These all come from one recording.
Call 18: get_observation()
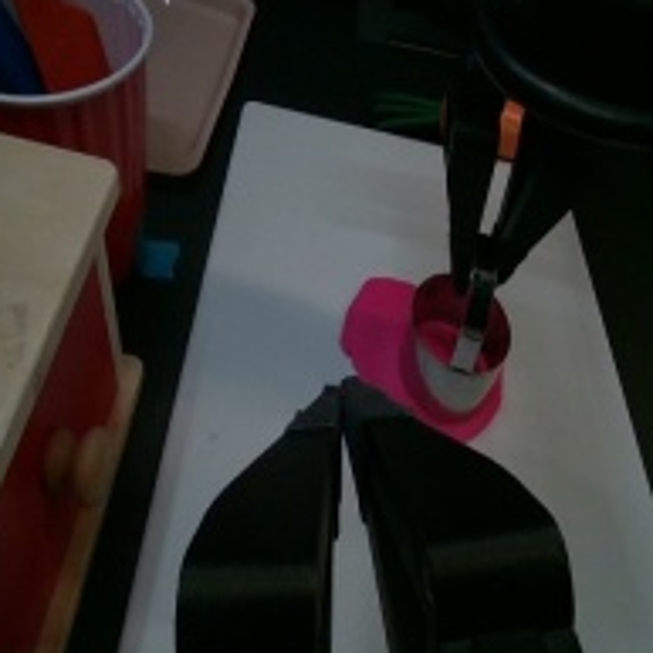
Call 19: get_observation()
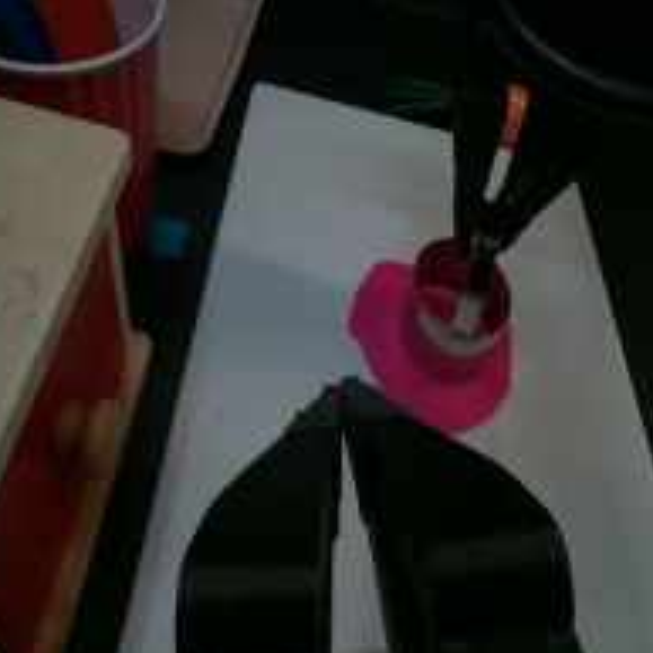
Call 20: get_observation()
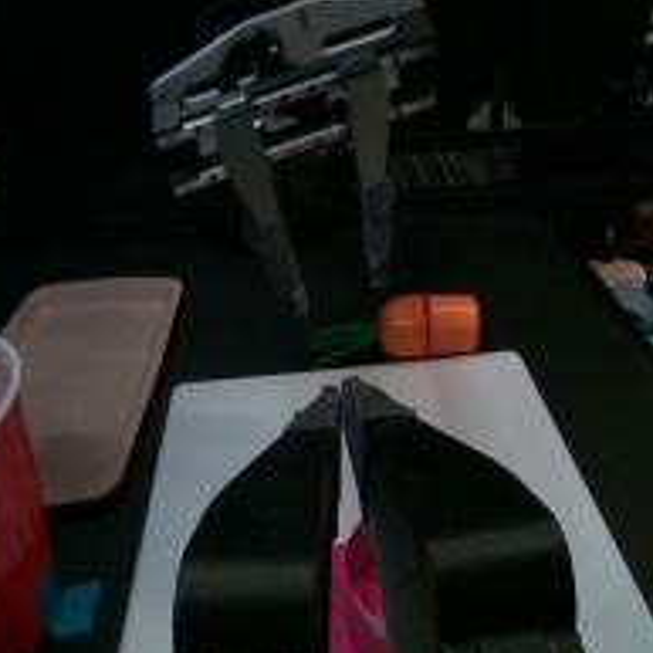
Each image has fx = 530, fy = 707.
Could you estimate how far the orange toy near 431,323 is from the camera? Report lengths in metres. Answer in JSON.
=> {"value_m": 0.404}
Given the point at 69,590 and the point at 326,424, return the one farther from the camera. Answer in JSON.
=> {"value": "point at 69,590"}
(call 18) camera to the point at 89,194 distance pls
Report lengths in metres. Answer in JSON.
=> {"value_m": 0.199}
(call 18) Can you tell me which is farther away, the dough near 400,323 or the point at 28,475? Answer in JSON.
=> {"value": "dough near 400,323"}
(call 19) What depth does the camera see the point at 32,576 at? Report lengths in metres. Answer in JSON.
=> {"value_m": 0.192}
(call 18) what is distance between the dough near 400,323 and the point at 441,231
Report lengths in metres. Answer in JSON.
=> {"value_m": 0.085}
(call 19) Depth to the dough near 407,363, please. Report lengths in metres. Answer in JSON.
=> {"value_m": 0.303}
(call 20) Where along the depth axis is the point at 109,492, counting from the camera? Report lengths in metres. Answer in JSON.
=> {"value_m": 0.329}
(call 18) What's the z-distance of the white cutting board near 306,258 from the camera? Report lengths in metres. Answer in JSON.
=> {"value_m": 0.350}
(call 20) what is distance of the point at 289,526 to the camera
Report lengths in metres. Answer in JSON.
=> {"value_m": 0.080}
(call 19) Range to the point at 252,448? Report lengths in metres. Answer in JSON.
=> {"value_m": 0.269}
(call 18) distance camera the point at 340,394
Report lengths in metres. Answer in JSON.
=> {"value_m": 0.137}
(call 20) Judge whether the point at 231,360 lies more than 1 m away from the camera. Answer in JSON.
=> {"value": false}
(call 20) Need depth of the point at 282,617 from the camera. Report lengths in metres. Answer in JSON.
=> {"value_m": 0.071}
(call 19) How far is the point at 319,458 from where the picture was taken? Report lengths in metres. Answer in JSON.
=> {"value_m": 0.100}
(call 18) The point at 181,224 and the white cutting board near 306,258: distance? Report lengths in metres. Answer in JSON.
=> {"value_m": 0.084}
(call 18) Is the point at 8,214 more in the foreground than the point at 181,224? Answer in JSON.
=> {"value": true}
